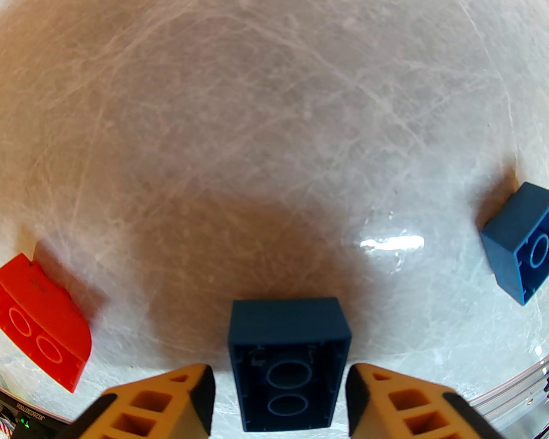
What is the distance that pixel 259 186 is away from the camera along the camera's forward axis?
0.257ft

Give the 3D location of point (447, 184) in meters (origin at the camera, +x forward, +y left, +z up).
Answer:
(0.079, -0.056, 0.015)

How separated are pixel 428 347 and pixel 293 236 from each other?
80 mm

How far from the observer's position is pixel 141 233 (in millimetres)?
82

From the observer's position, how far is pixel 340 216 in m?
0.082

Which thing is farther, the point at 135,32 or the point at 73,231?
the point at 73,231

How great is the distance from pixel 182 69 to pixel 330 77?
0.040 meters

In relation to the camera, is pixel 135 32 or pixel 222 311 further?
pixel 222 311

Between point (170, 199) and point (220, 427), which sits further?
point (220, 427)

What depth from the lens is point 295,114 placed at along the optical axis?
0.072 metres

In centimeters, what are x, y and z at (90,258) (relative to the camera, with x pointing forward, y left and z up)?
(8.4, 6.3, -1.0)

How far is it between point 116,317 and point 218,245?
2.06 inches

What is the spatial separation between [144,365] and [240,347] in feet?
0.195

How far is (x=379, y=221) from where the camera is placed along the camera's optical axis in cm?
8.3

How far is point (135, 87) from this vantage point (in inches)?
2.62

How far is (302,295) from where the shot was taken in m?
0.090

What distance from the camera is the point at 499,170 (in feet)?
0.255
